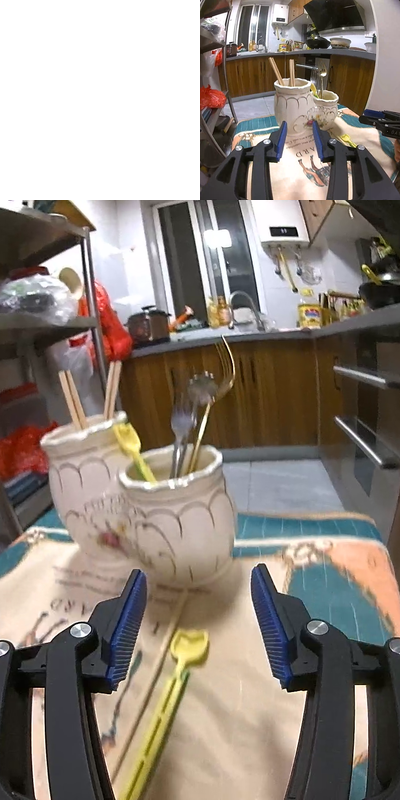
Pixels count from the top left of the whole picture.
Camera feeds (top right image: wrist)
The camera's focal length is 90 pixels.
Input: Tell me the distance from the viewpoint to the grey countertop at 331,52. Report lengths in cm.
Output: 65.4 cm
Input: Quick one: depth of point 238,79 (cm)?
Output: 130.4 cm
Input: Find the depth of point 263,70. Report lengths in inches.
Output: 57.7 in
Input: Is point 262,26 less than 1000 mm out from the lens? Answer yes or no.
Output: No
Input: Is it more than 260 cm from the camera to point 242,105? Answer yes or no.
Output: No
